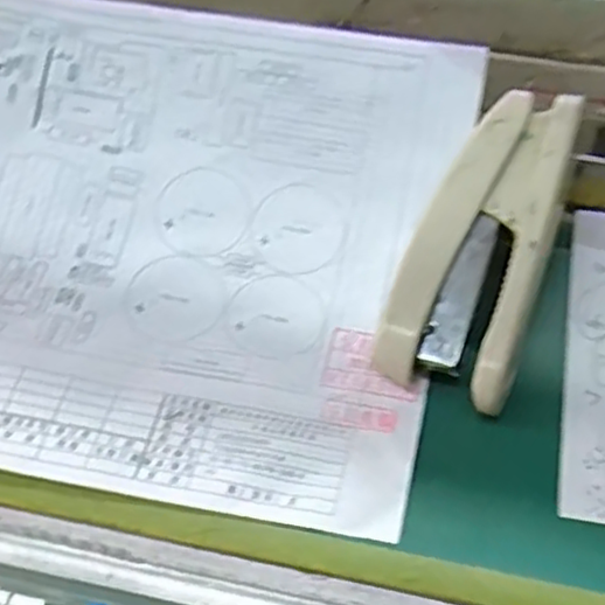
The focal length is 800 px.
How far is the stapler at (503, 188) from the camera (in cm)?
29.9
